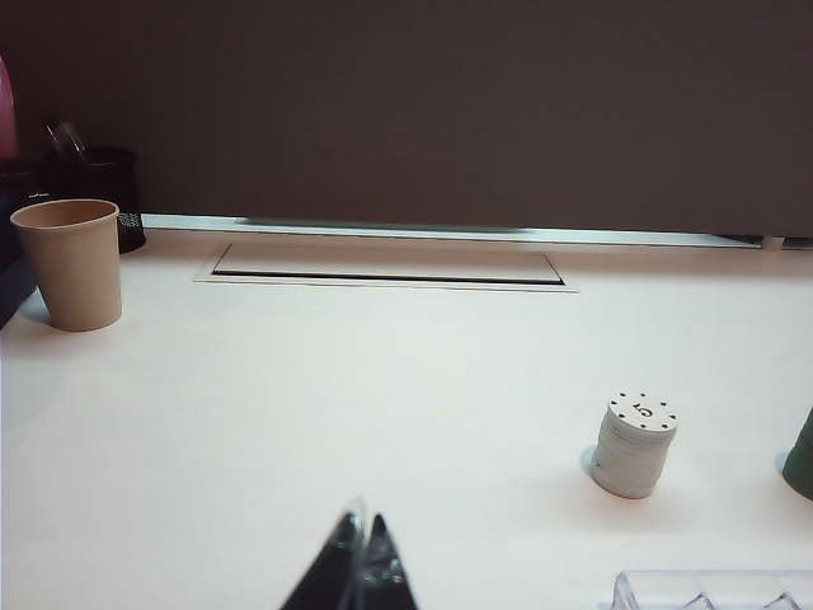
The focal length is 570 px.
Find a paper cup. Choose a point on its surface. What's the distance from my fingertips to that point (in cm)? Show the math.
Where the fingertips would meet: at (360, 537), depth ~ 9.5 cm
Paper cup: at (73, 263), depth ~ 45.0 cm
Forward = object depth - fingertip depth = 45.0 - 9.5 = 35.5 cm
Right of the fingertips ~ -25.8 cm
Down from the fingertips ~ -7.1 cm
Total distance = sqrt(forward**2 + right**2 + down**2) = sqrt(35.5**2 + (-25.8)**2 + (-7.1)**2) = 44.5 cm
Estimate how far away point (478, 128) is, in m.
0.662
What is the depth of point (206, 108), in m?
0.640
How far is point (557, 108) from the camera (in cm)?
65.6
